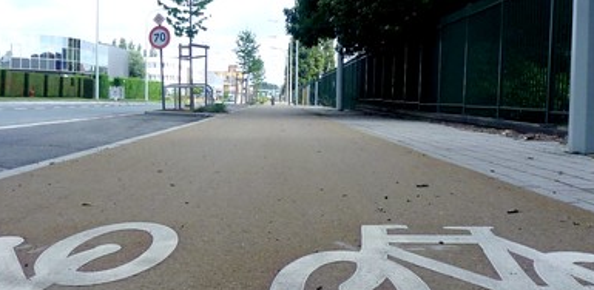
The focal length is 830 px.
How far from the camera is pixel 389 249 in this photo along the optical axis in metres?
4.79

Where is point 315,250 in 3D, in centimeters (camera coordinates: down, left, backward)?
(61, -10, -475)

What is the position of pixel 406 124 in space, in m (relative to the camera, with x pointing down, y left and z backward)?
(-0.57, -3.00, -23.07)

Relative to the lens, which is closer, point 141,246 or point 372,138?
point 141,246

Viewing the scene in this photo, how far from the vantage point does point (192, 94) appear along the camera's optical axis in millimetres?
31763

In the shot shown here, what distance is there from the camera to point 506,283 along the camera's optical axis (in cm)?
413

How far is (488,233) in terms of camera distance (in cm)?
538

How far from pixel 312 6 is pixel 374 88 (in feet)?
21.0

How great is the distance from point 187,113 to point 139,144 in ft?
56.2

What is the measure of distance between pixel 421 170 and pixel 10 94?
59293 mm

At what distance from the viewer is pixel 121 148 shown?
39.3 ft

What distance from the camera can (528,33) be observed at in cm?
1676

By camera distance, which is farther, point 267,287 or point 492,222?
point 492,222

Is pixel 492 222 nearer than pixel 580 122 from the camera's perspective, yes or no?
Yes

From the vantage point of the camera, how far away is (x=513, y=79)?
17.8 metres

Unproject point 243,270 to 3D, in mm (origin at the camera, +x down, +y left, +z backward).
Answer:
(652, 282, -4271)

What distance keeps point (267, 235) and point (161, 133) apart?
11.9 meters

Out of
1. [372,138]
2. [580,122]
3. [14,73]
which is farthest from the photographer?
[14,73]

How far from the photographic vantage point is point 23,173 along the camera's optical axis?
834cm

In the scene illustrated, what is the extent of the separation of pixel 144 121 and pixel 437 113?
28.5ft

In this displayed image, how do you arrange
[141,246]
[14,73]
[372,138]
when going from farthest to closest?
[14,73]
[372,138]
[141,246]

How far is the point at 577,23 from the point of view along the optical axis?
36.8ft

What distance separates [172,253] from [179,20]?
1567 inches
